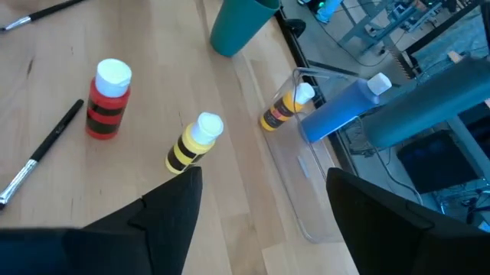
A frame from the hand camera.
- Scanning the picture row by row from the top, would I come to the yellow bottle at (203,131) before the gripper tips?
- yes
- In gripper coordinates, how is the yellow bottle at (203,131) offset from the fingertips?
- 1.9 inches left, 0.9 inches down, 5.0 inches forward
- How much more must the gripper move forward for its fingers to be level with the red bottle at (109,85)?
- 4.5 inches
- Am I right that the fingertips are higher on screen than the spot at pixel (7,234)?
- yes
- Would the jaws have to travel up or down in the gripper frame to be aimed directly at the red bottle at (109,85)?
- up
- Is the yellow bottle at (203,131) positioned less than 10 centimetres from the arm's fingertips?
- no
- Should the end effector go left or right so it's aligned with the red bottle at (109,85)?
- left
